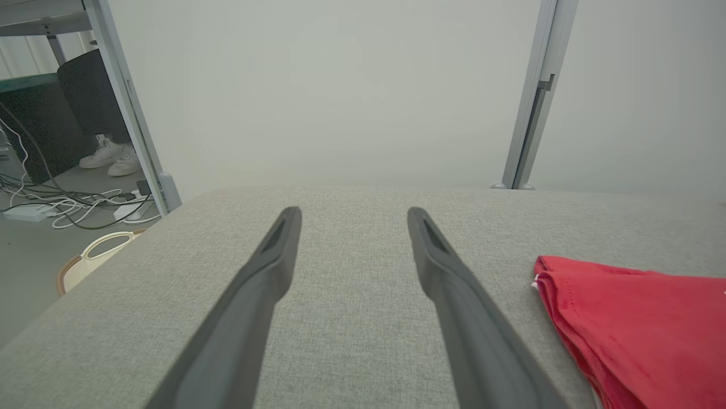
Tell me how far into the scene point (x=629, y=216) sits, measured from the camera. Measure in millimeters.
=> 338
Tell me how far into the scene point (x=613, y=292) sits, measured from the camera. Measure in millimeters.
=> 199
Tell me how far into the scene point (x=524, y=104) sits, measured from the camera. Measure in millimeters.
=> 631
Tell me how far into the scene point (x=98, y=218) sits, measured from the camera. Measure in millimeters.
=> 1111
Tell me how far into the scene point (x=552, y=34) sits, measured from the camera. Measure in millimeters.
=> 561
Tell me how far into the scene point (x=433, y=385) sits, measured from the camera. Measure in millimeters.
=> 177
